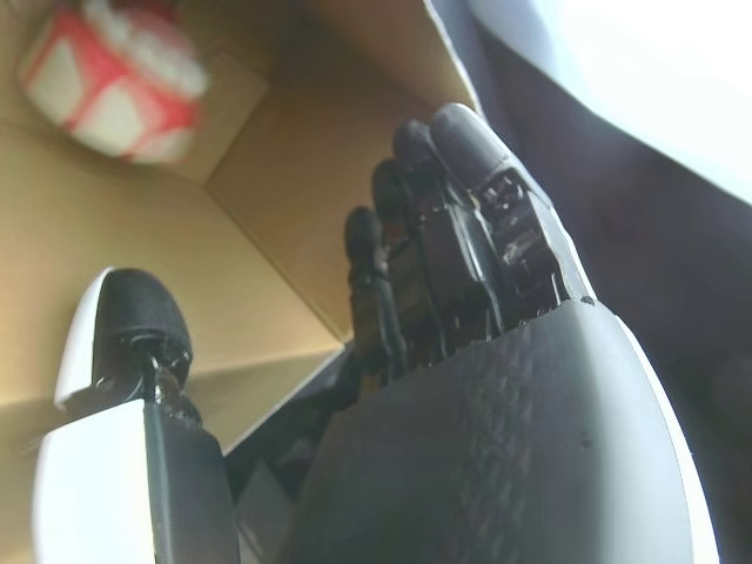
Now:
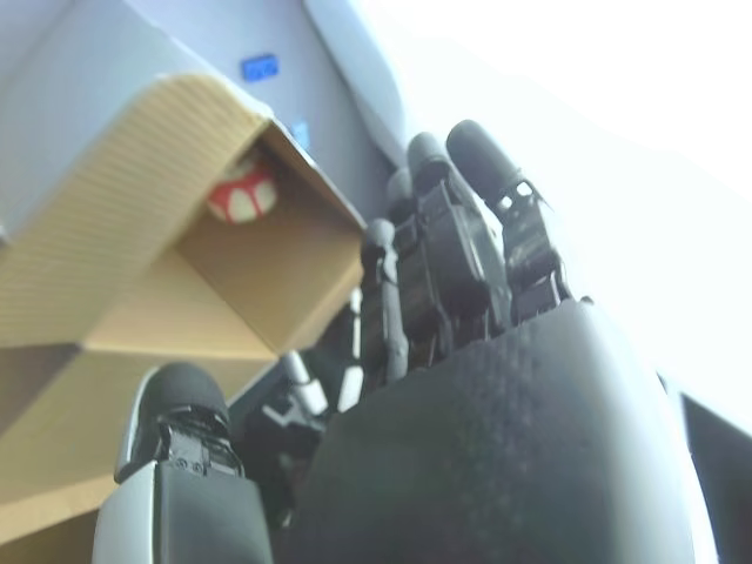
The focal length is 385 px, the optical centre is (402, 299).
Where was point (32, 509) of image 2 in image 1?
out of view
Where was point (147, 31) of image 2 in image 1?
out of view
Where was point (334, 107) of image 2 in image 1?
out of view
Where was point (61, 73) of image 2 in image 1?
out of view
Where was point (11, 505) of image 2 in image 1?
out of view
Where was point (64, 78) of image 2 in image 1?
out of view
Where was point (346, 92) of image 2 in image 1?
out of view
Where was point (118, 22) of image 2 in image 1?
out of view
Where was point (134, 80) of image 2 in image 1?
out of view
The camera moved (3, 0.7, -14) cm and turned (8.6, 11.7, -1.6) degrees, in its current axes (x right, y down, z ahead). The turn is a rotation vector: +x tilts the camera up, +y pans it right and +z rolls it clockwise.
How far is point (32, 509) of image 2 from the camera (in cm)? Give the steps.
Same point in image 1: out of view, so can't triangulate
Depth by eye ~ 23.3 cm
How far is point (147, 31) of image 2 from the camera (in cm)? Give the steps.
Same point in image 1: out of view, so can't triangulate
Depth by eye ~ 19.3 cm
